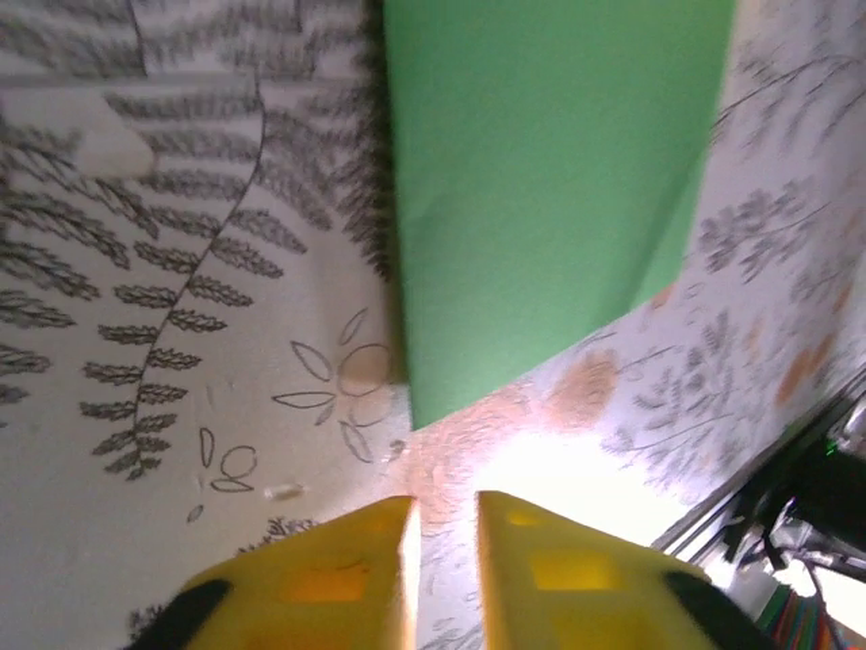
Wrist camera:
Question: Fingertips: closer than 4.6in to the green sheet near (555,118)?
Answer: yes

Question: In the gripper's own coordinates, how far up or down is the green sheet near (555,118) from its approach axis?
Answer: 2.5in up

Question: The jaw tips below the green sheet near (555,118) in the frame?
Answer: yes

